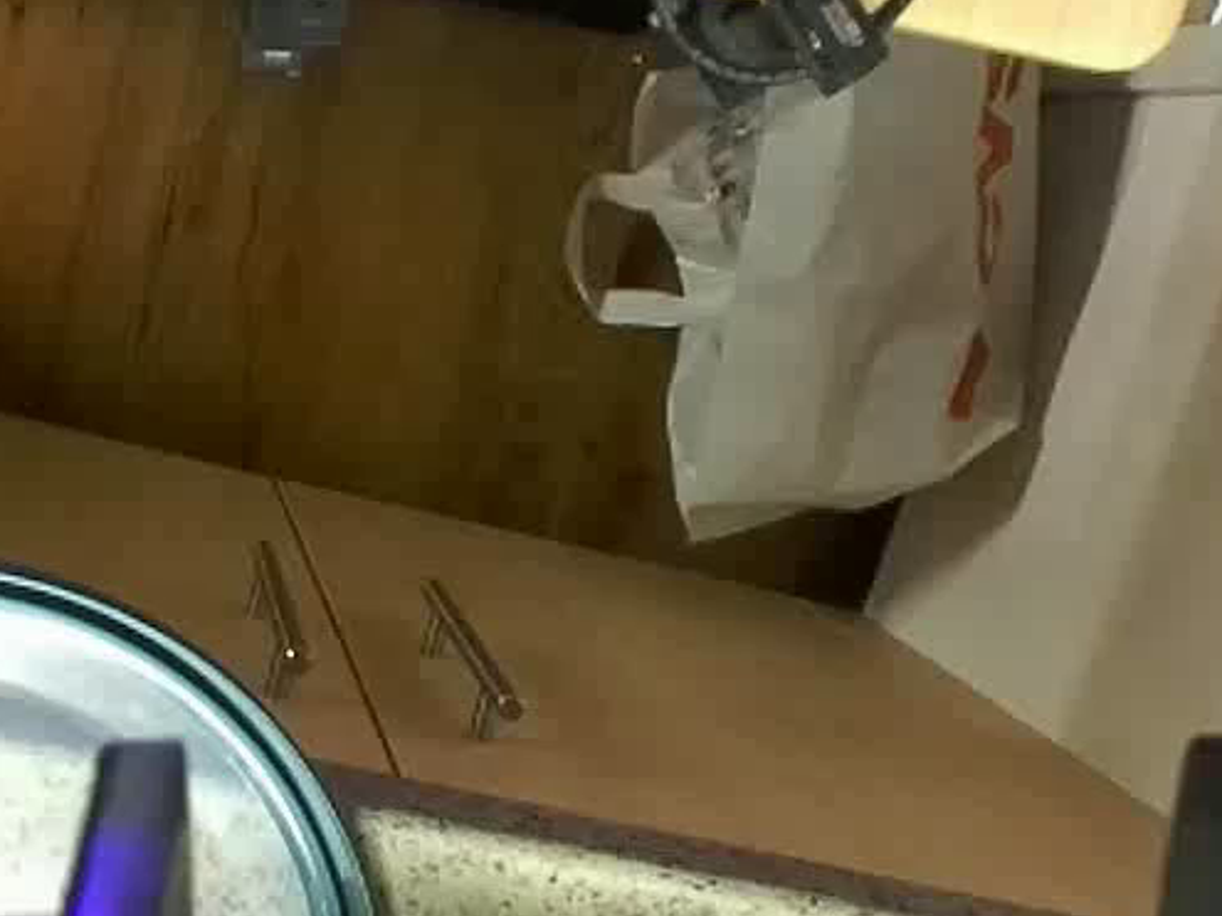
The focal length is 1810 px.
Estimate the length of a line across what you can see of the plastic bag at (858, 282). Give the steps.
True span ≈ 31.0 cm
Opposite edges: (596, 317), (1032, 260)
Span in the image = √((1032 - 596)² + (317 - 260)²) = 440 px
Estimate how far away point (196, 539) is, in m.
1.04
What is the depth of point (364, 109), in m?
1.32
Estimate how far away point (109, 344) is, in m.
1.35
